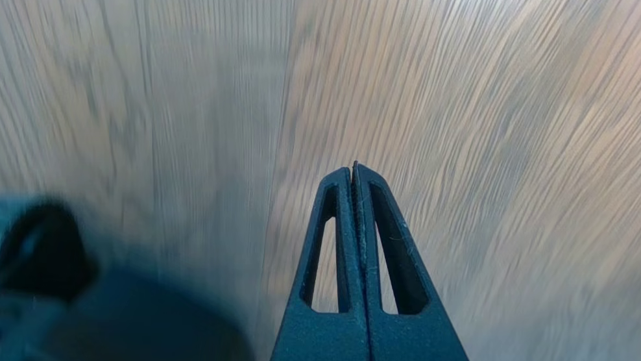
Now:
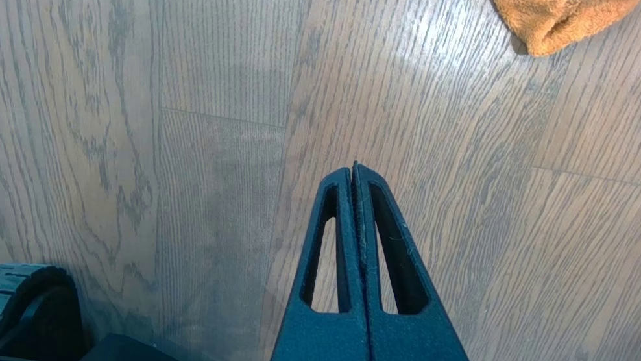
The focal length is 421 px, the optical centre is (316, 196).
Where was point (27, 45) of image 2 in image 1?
out of view
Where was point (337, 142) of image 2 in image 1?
[346, 64]
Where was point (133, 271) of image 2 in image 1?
[132, 201]
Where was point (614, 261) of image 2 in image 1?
[637, 198]
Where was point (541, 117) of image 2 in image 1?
[579, 38]
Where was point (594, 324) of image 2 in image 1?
[605, 260]
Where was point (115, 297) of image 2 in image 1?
[116, 227]
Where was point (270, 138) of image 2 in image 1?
[271, 60]
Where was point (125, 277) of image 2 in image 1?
[124, 207]
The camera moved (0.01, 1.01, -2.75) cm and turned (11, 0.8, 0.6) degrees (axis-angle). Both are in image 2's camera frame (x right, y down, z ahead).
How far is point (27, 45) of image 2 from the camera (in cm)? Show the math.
Match in image 1: out of view, so can't triangulate
Estimated depth ~ 39.2 cm
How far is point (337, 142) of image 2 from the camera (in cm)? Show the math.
Match in image 1: (346, 64)
Lens distortion: small
Corrected for the turn = (346, 64) rotated by (-11, -0.8, -0.6) degrees = (338, 149)
Disparity in y = 149 - 142 = 7 px, too small to triangulate
Estimated depth ~ 40.8 cm
